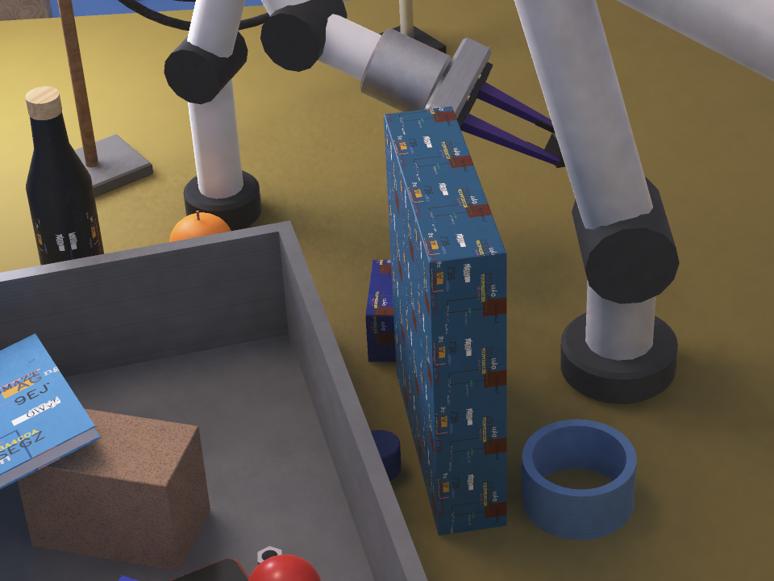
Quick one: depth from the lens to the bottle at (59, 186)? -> Approx. 158 cm
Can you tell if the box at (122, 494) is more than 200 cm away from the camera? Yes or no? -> No
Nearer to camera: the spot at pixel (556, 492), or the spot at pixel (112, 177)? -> The spot at pixel (556, 492)
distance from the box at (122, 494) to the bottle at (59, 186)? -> Approx. 35 cm
